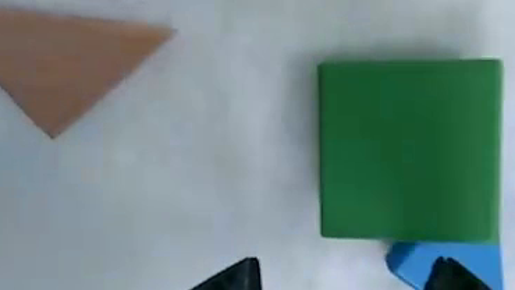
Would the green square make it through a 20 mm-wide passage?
No.

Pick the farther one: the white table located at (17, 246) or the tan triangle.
My answer is the white table.

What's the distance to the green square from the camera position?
I'd say 125 mm.

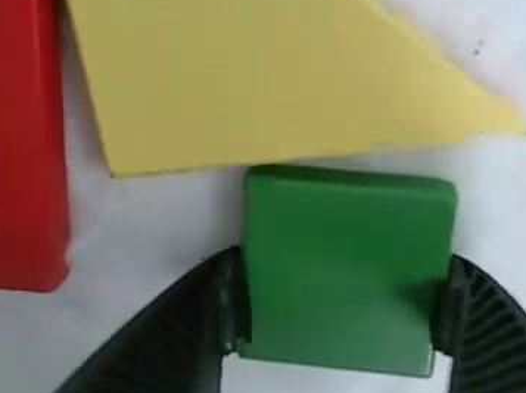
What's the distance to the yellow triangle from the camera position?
I'd say 105 mm.

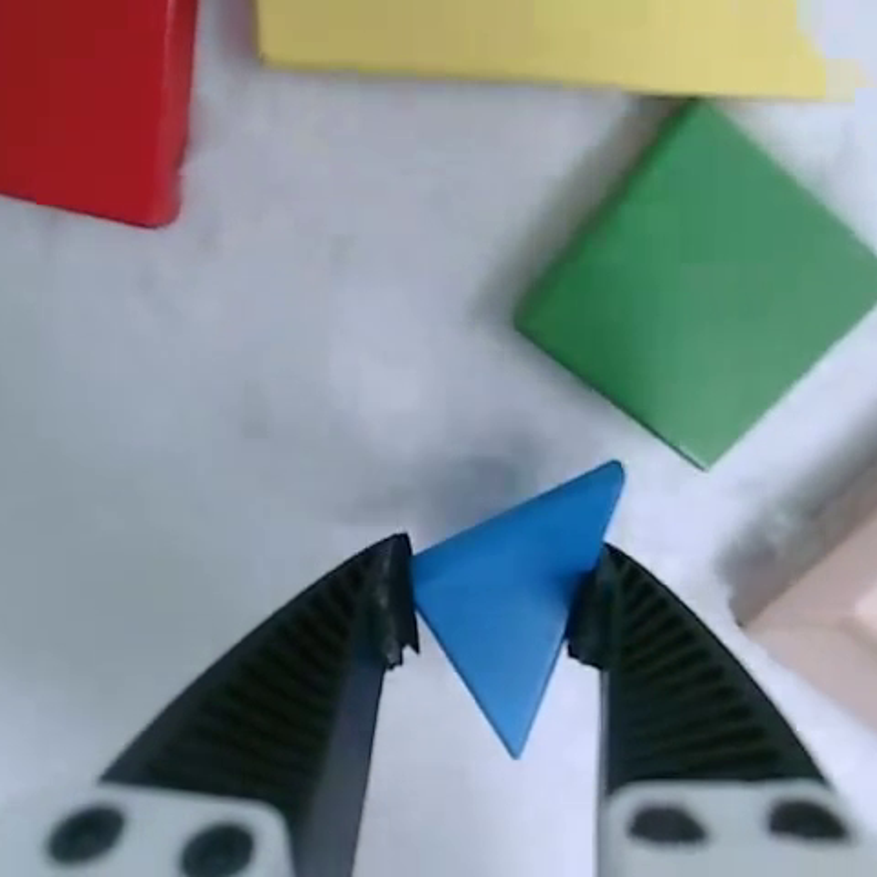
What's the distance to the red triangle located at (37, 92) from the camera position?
I'd say 97 mm.

